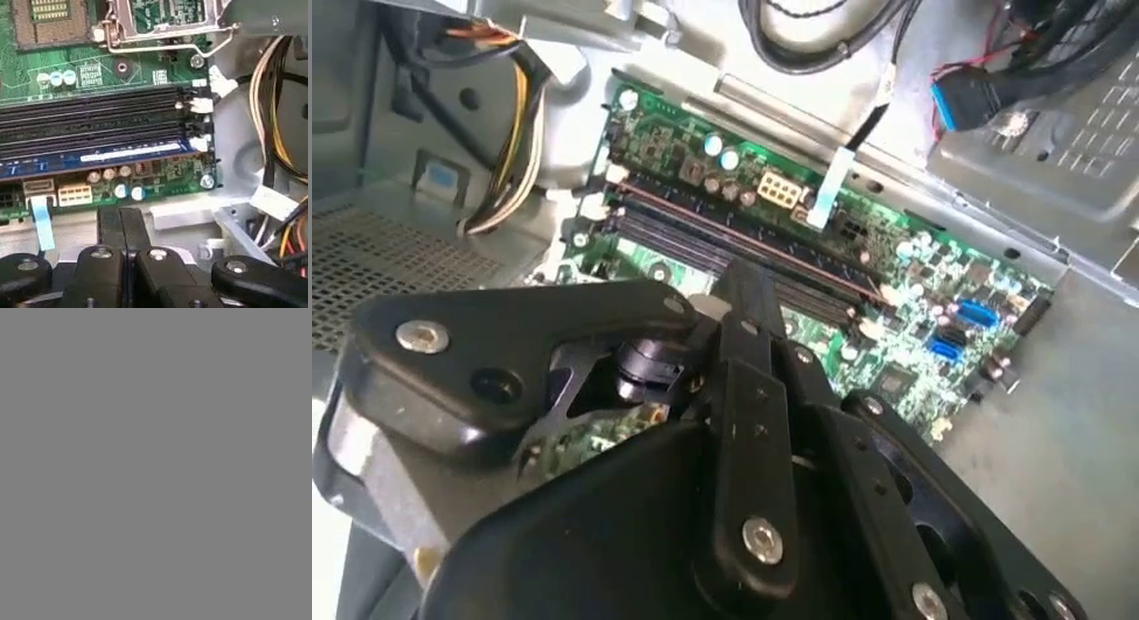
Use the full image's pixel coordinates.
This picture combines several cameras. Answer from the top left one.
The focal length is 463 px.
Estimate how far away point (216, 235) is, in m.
0.292
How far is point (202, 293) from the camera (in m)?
0.094
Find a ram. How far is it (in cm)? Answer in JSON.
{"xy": [62, 155], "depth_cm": 25.5}
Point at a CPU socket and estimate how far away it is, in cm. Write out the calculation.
Pixel: (50, 7)
Opposite edges: (12, 13), (85, 3)
Span in the image = sqrt((85 - 12)^2 + (13 - 3)^2) = 74 px
True span: about 4.0 cm
Distance from the camera = focal length * true span / span in the image = 463 * 4.0 / 74 = 25.0 cm
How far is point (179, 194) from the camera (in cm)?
27.5
